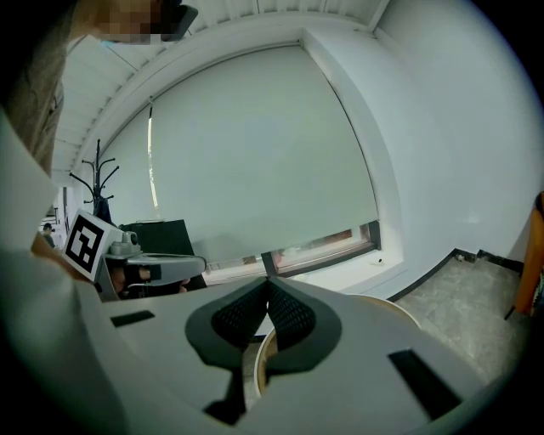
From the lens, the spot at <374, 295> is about 0.638 meters away.
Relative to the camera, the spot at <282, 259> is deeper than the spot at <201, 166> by 0.334 meters.
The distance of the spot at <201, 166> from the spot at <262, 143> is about 0.473 meters.
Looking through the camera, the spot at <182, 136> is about 0.829 meters away.
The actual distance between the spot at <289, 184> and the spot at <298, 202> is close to 0.130 meters.
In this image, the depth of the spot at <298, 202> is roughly 0.816 meters.
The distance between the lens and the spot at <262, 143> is 0.799 meters.
